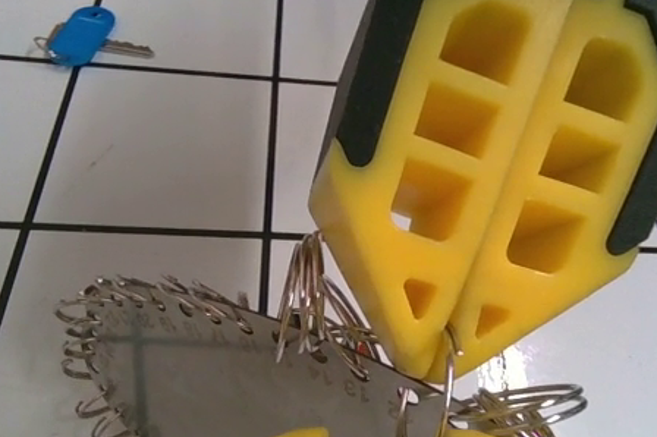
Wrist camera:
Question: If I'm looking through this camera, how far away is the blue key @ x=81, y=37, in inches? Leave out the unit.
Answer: 11.7

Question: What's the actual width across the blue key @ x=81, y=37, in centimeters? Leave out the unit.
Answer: 2.3

